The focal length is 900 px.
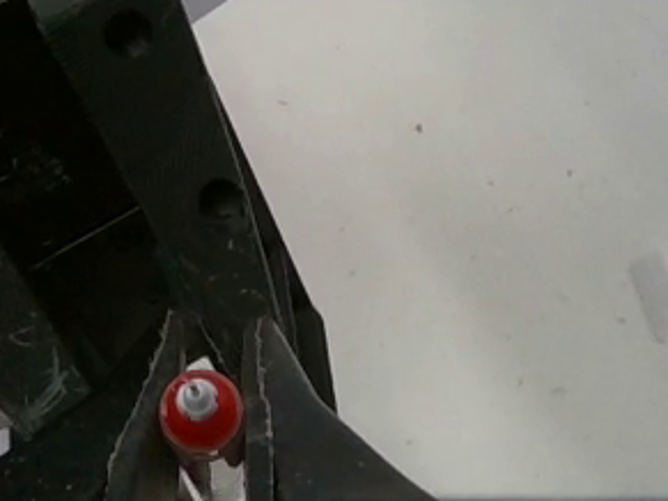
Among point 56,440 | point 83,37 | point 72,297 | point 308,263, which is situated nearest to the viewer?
point 56,440

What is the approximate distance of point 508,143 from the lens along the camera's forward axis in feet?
1.716

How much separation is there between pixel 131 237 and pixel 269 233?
0.034 m

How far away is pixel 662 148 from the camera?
1.561 ft

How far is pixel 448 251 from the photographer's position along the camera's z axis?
501 millimetres

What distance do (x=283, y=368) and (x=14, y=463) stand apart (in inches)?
1.66

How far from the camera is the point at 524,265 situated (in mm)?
475

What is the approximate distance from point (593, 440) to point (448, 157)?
0.637 ft

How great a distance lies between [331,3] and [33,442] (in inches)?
24.30

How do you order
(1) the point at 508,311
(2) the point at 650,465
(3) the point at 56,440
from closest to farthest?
(3) the point at 56,440
(2) the point at 650,465
(1) the point at 508,311

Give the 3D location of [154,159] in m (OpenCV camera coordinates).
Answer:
(-0.030, -0.015, 0.147)

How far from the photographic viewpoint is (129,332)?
7.23 inches

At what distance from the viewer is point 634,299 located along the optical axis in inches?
17.21

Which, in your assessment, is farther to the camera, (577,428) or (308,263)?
(308,263)

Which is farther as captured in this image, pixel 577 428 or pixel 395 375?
pixel 395 375

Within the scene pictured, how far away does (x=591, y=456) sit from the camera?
40.7 centimetres

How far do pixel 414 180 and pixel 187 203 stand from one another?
1.306 feet

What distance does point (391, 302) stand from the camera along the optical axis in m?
0.500

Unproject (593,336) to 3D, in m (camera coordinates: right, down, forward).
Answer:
(0.121, 0.040, 0.437)

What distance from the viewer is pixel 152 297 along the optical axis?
0.602 ft

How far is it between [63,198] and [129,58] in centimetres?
3.8

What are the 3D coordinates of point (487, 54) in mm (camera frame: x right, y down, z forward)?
(95, -123, 569)

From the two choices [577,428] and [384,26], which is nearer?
[577,428]
